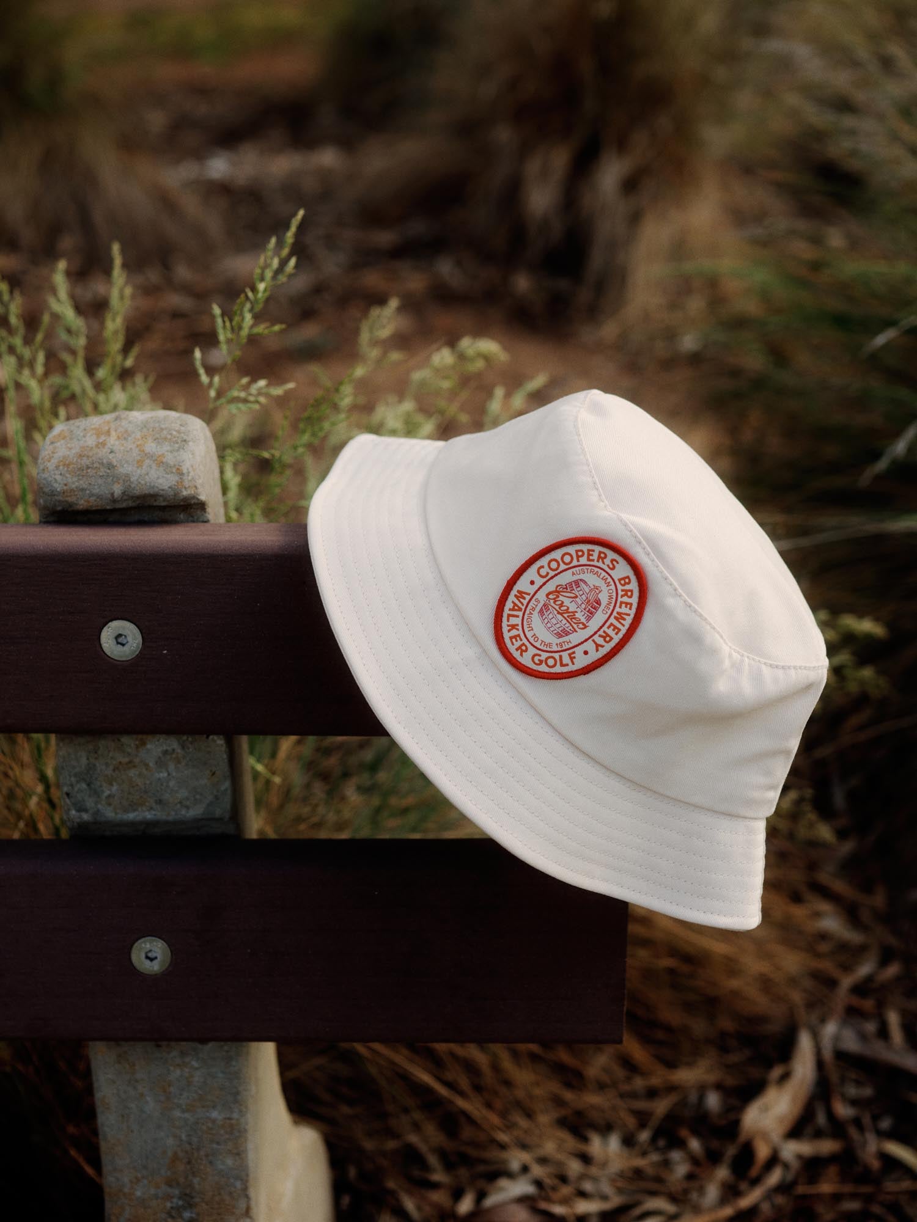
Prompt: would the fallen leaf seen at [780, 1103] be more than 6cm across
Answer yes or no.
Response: no

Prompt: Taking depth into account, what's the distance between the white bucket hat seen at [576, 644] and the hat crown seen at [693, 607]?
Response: It's about 6cm.

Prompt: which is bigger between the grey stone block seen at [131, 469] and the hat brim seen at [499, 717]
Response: The hat brim wins.

